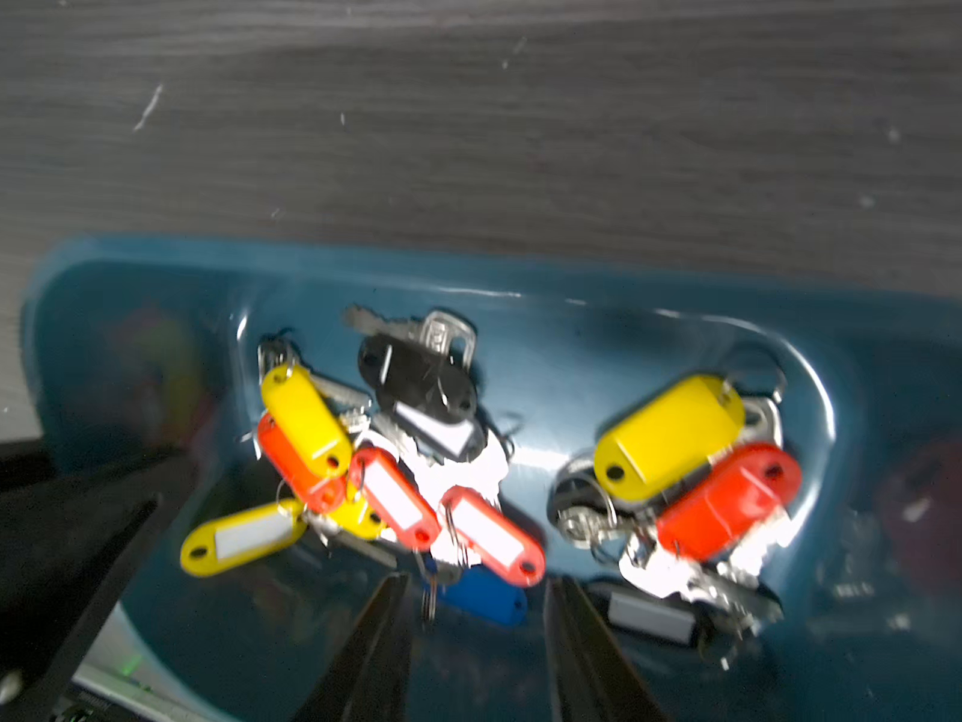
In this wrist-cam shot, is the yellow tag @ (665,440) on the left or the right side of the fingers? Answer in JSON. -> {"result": "right"}
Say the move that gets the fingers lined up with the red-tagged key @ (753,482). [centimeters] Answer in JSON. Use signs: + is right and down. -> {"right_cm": 8.0, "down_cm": -0.2}
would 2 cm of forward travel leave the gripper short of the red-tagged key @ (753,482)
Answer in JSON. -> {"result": true}
